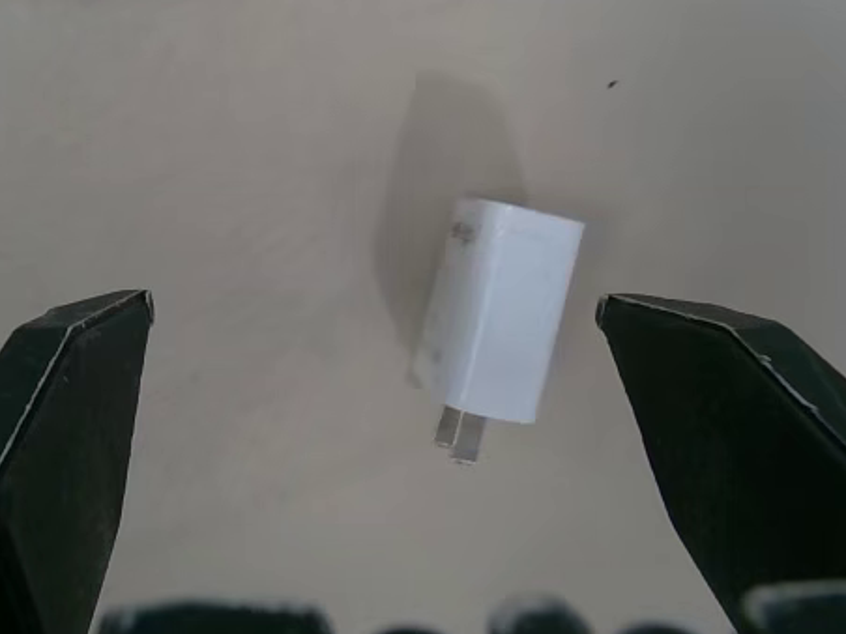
Operator: Next: overall length of the white charger at pixel (500, 309). [cm] Tell me briefly.
Robot: Around 6.3 centimeters long.
Operator: How far back from the lens is the white charger at pixel (500, 309)? [cm] Tell me briefly.
Robot: 16.9 centimeters, roughly.
